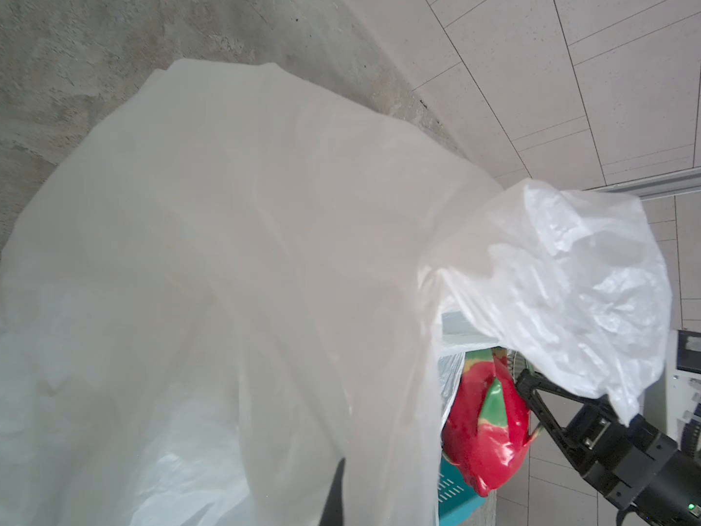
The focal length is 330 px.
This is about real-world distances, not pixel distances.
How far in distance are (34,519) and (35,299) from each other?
0.119 m

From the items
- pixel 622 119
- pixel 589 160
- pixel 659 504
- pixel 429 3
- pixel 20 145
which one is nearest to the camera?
pixel 20 145

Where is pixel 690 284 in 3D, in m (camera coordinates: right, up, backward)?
(0.668, -0.040, -0.629)

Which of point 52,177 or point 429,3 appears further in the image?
point 429,3

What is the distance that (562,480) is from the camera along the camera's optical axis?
675 mm

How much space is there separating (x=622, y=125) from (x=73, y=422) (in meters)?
0.809

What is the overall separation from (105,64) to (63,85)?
3.2 cm

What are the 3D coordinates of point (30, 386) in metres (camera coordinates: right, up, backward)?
(-0.187, -0.068, -0.189)

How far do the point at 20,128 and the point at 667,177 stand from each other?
0.966 metres

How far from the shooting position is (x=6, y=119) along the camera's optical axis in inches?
7.86

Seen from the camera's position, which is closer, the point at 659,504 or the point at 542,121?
the point at 659,504

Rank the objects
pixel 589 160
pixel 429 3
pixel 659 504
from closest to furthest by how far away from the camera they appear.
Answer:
pixel 659 504
pixel 429 3
pixel 589 160

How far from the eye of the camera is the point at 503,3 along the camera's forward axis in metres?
0.433

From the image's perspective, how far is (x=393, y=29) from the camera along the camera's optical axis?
0.486m

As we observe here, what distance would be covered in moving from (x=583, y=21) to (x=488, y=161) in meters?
0.292

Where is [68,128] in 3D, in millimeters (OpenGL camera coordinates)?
(-183, 82, -220)

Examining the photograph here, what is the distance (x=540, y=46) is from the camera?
0.474 m

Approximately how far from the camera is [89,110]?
22.9 centimetres

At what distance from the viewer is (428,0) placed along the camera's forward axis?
448 mm

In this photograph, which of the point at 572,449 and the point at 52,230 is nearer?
the point at 52,230

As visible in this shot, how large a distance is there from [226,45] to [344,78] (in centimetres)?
15.4

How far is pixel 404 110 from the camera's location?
51.1 cm

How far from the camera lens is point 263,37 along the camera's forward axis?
0.336 metres
